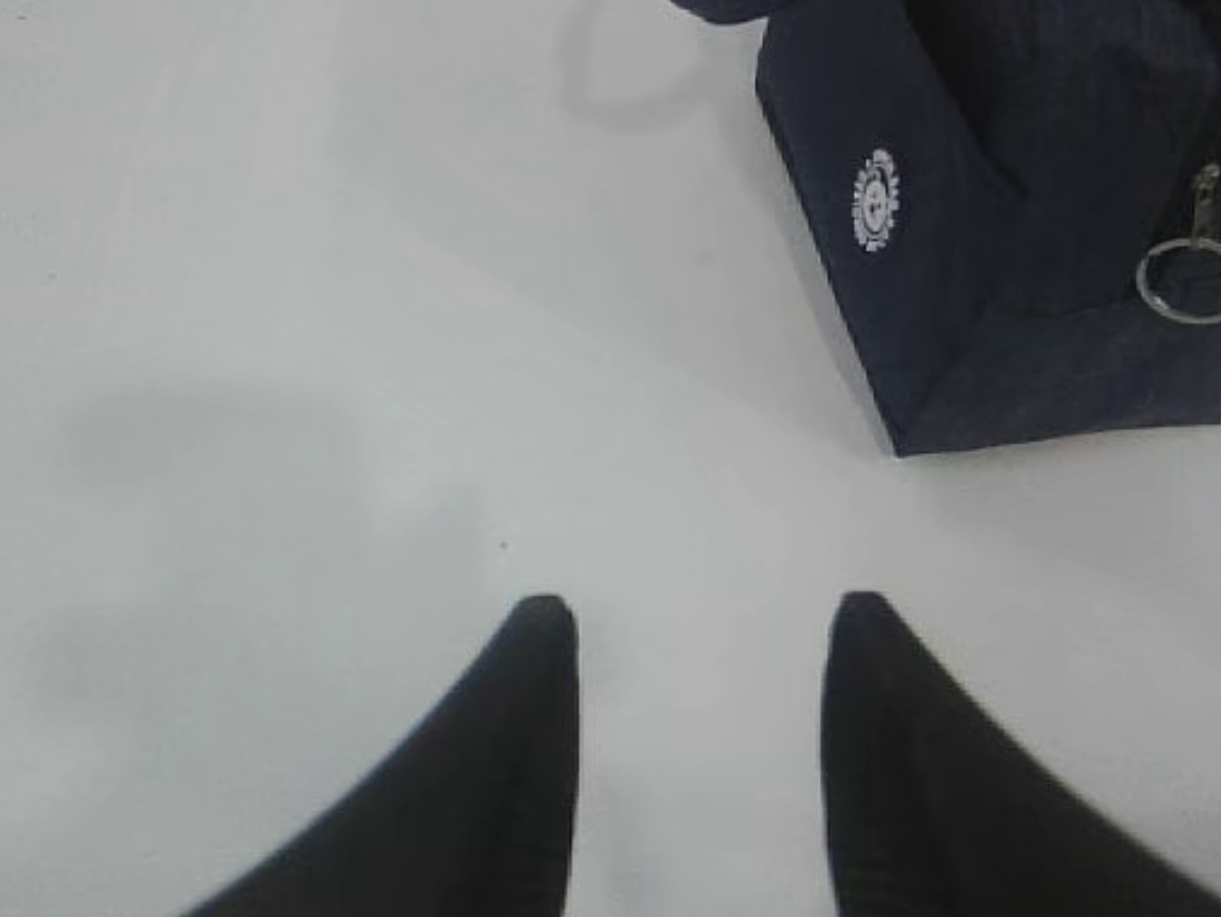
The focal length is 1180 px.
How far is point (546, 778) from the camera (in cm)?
9.8
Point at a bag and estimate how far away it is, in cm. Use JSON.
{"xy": [1072, 61], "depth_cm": 28.6}
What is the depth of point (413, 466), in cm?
39.6
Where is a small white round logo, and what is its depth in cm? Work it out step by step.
Pixel: (874, 211)
Edge pixels: (875, 150), (875, 249)
Size in the image = 249 − 150 = 99 px
Actual size ≈ 3.2 cm
Distance = focal length × actual size ÷ size in the image = 1180 × 3.2 ÷ 99 = 38.1 cm
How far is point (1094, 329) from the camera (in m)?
0.346
